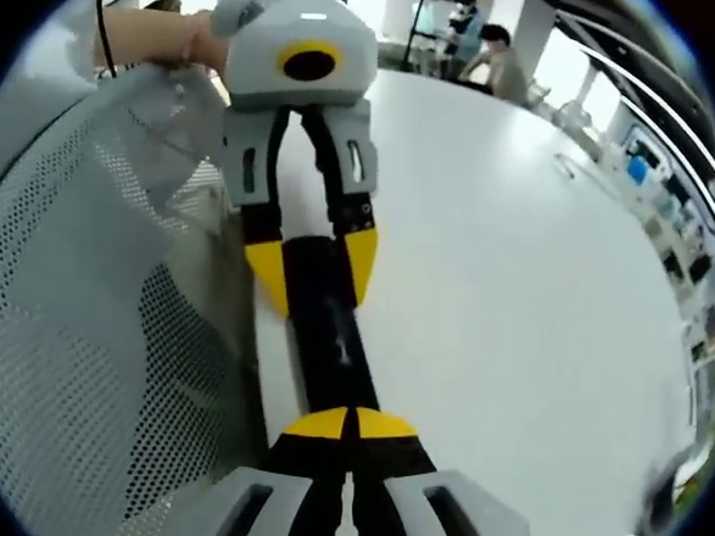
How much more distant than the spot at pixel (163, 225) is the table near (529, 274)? 46 mm
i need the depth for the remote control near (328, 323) 136 mm
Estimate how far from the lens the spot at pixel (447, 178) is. 274 mm
